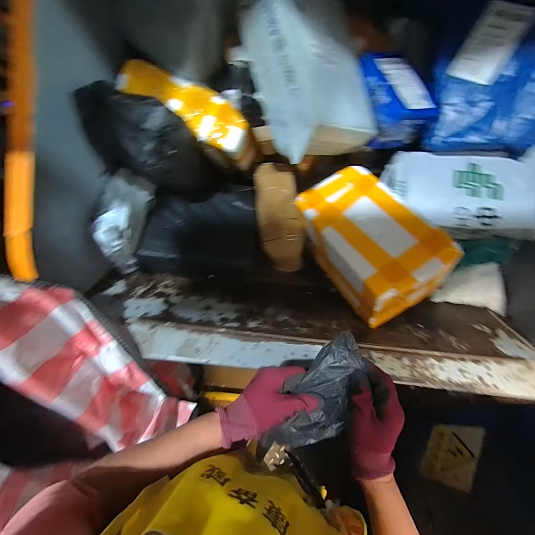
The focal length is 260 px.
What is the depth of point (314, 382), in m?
0.340
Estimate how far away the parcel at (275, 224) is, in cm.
65.5
